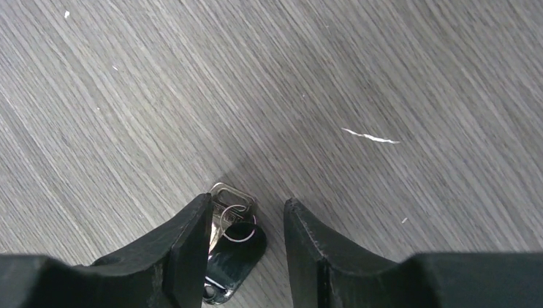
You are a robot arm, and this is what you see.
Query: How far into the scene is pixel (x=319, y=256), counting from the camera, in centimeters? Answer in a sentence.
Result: From the viewpoint of this photo, pixel (x=319, y=256) is 7.9cm away.
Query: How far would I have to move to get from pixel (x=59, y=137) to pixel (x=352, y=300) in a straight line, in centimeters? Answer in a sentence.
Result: Pixel (x=352, y=300) lies at a distance from pixel (x=59, y=137) of about 16.5cm.
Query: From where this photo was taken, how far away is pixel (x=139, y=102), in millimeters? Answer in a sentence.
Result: In camera coordinates, pixel (x=139, y=102) has a depth of 153mm.
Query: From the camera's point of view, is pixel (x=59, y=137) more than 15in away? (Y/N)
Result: N
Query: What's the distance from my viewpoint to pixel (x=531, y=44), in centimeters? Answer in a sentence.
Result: From the viewpoint of this photo, pixel (x=531, y=44) is 14.2cm away.
